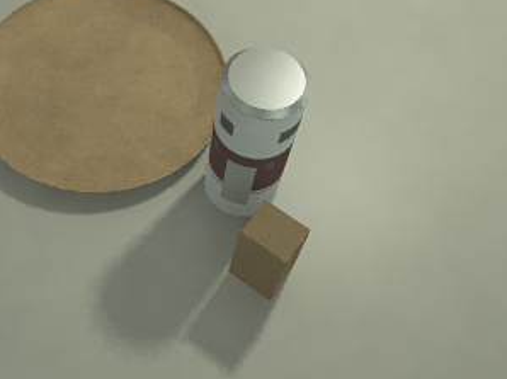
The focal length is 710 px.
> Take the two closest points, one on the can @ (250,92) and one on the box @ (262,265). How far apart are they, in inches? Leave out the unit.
0.7
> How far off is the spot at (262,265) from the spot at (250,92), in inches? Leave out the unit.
4.5
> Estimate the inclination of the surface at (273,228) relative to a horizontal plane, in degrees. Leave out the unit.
0
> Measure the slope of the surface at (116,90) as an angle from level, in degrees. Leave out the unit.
0
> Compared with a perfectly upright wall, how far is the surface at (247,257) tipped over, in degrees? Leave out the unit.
0
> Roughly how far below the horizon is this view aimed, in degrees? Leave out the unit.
61
